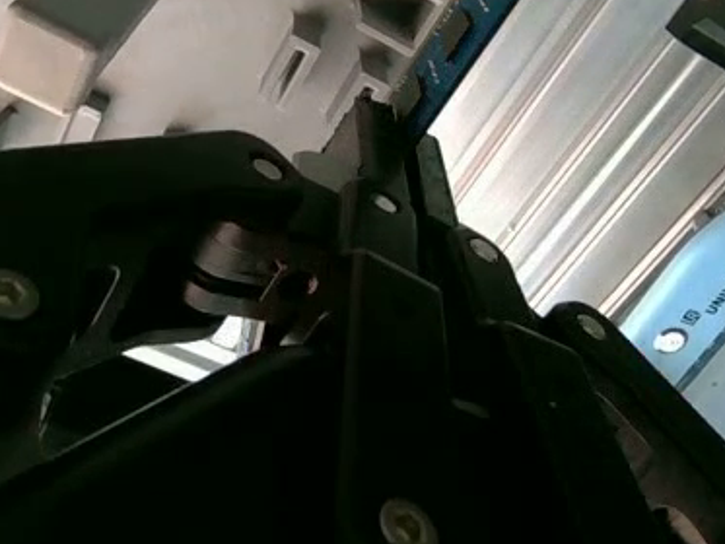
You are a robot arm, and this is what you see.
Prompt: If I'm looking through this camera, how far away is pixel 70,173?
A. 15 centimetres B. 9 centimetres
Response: B. 9 centimetres

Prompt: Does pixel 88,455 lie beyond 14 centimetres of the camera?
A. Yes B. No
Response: B. No

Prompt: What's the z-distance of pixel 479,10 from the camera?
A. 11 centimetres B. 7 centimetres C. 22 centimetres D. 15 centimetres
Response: D. 15 centimetres

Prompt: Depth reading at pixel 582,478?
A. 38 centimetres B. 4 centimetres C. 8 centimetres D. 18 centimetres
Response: C. 8 centimetres

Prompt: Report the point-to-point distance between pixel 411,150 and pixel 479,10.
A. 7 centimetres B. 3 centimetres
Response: B. 3 centimetres

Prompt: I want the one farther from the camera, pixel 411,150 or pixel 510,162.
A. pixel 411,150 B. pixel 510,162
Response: B. pixel 510,162

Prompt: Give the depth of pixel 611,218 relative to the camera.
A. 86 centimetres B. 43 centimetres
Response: B. 43 centimetres

